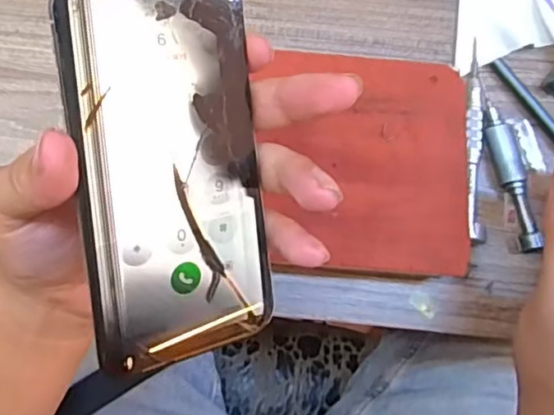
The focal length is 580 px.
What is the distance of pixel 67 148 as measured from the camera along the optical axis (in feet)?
0.589

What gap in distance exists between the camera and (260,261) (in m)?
0.236

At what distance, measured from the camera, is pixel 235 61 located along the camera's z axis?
0.214 metres

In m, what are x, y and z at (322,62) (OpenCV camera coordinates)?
(0.026, -0.083, 0.319)

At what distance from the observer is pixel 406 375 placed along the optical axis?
552 millimetres

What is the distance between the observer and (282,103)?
0.215 metres

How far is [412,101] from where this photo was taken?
0.319 meters

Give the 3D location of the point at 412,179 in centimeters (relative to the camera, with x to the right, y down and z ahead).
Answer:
(7.1, -1.8, 31.3)

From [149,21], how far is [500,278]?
0.256m

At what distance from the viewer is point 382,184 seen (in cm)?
31.3

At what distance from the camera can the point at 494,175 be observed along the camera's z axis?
1.176 feet

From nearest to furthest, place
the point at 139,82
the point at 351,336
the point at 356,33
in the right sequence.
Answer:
the point at 139,82 < the point at 356,33 < the point at 351,336

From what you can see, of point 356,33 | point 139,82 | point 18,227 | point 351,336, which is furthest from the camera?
point 351,336

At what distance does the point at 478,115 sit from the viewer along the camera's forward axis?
0.354 metres

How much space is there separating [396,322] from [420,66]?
14.4 cm

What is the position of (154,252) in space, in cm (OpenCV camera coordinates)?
(-4.4, 1.4, 21.2)

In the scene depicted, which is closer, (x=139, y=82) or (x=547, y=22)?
(x=139, y=82)

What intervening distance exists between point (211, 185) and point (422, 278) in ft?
0.578

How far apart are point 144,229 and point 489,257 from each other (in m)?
0.224

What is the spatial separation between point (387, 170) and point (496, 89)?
11.0 centimetres

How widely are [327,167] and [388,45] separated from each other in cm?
10.8

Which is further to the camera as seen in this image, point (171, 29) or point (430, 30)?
point (430, 30)

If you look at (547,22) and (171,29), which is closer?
(171,29)
